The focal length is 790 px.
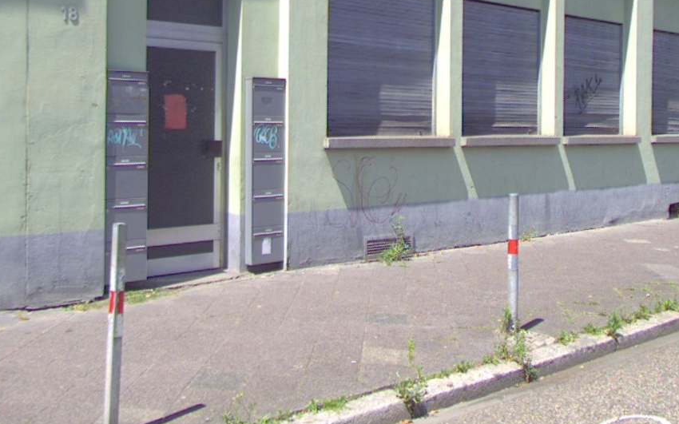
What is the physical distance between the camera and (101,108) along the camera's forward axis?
20.2 feet

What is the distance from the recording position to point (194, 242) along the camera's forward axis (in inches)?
286

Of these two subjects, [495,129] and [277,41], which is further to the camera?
[495,129]

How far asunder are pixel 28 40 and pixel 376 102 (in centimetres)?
379

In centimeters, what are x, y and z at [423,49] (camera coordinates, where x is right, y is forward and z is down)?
(94, 877, -174)

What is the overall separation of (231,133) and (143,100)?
1120mm

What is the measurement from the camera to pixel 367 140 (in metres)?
7.91

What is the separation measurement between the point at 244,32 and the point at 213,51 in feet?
1.16

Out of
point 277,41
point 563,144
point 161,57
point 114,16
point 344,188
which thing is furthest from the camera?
point 563,144

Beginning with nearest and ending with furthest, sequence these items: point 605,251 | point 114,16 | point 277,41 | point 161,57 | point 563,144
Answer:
1. point 114,16
2. point 161,57
3. point 277,41
4. point 605,251
5. point 563,144

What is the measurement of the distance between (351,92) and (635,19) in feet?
18.0

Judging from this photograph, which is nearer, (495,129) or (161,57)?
(161,57)

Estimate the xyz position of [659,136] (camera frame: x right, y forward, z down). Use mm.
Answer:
(4714, 11791, -1095)

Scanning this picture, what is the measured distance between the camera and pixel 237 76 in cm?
721

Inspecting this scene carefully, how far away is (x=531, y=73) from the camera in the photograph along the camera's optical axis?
33.2ft

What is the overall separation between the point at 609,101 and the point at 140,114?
294 inches

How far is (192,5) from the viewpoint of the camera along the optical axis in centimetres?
698

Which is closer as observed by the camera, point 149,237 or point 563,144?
point 149,237

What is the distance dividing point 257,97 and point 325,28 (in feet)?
3.33

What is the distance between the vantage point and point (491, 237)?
9.46m

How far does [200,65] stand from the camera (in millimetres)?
7113

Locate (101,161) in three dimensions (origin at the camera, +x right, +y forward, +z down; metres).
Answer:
(-1.88, 6.20, -0.39)

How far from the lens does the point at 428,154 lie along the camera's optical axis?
867 cm
